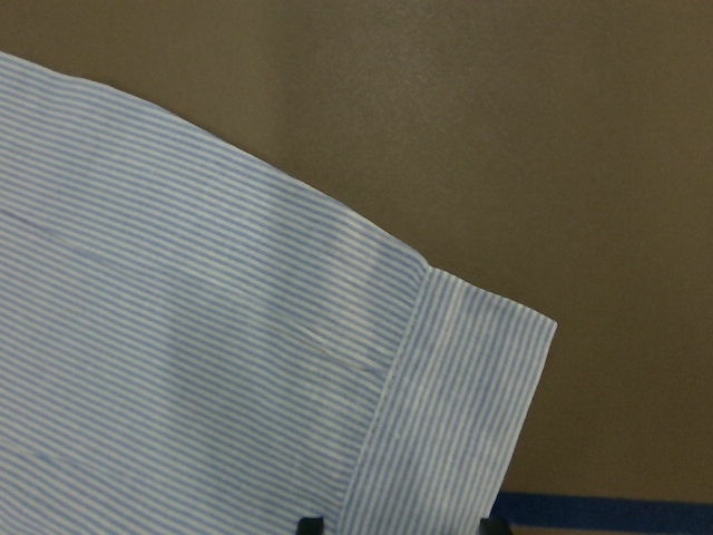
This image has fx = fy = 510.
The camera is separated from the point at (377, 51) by 6.9 inches.
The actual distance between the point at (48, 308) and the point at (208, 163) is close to 2.9 inches.
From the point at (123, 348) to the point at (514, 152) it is 5.7 inches.
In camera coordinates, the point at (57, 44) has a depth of 7.1 inches.
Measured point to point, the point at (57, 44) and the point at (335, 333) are 5.6 inches apart.
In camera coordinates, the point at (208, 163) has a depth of 6.9 inches.
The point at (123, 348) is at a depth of 6.8 inches.
